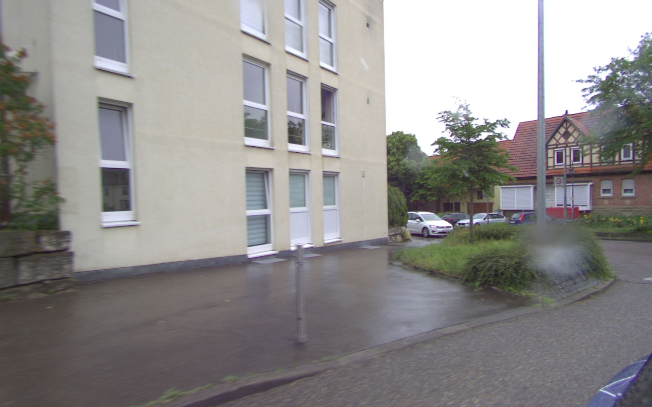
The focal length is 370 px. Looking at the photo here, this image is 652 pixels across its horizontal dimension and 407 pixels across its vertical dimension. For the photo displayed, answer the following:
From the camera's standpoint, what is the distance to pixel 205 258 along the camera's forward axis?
8191 millimetres

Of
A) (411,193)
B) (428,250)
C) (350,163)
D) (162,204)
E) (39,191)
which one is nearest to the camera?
(39,191)

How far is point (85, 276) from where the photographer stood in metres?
6.23

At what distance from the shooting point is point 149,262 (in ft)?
23.5

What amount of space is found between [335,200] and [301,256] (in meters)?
3.03

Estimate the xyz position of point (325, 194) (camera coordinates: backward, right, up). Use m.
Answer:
(-12.36, -0.02, 0.30)

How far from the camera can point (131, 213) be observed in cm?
703

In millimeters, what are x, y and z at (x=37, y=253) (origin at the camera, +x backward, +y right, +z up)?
(-5247, -4194, -693)

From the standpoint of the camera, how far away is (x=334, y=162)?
40.8 feet

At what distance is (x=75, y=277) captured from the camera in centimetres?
555

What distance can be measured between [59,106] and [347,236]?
919 cm

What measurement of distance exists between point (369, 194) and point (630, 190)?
2853 centimetres

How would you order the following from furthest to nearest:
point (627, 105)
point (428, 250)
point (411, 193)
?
point (411, 193), point (627, 105), point (428, 250)

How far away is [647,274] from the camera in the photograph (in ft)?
26.6

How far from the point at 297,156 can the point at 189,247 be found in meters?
4.29

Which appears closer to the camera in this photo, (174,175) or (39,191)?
(39,191)

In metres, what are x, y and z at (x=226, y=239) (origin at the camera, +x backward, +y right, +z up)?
(-8.76, -2.38, -0.83)

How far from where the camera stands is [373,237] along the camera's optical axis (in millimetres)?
14578

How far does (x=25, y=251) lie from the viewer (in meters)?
5.08

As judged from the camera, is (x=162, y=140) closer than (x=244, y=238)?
Yes

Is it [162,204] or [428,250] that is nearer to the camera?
[162,204]

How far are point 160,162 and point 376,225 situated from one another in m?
9.34

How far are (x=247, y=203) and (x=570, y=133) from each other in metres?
37.2
